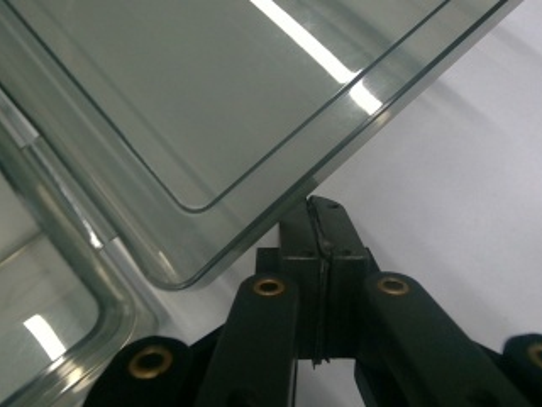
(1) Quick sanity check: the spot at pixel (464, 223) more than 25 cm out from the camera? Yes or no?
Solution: no
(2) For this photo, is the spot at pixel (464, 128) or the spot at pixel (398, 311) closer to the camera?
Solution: spot at pixel (398, 311)
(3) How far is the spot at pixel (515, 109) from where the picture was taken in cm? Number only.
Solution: 13.3
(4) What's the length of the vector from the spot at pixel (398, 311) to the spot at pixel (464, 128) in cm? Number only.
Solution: 9.4
